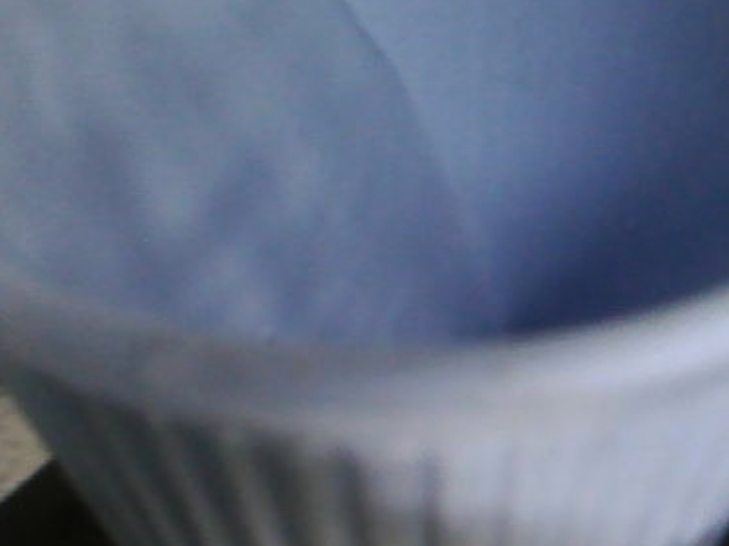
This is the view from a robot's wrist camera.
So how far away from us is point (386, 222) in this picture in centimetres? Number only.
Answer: 15
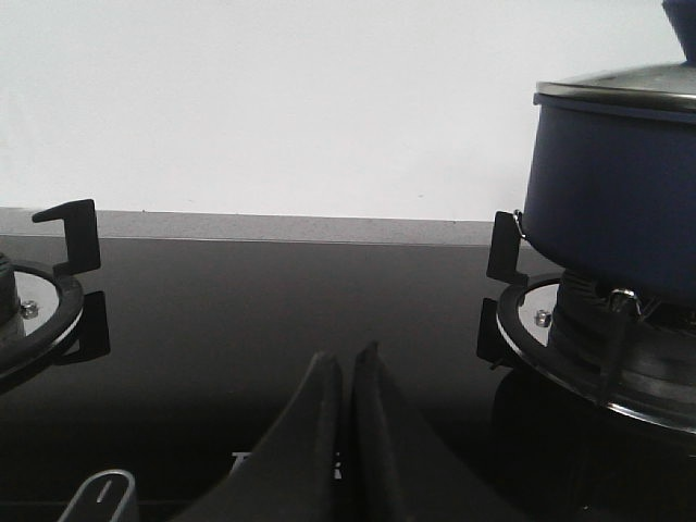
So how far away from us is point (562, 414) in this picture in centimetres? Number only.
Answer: 27
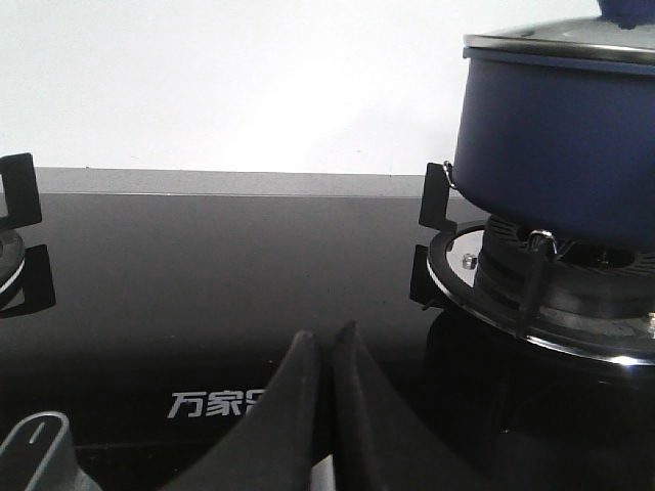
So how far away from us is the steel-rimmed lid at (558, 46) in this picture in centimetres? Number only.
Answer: 22
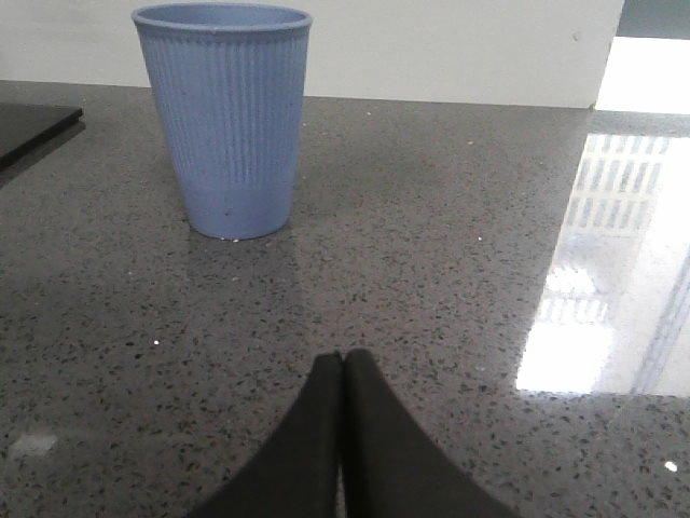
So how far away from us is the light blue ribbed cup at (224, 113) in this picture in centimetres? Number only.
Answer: 22
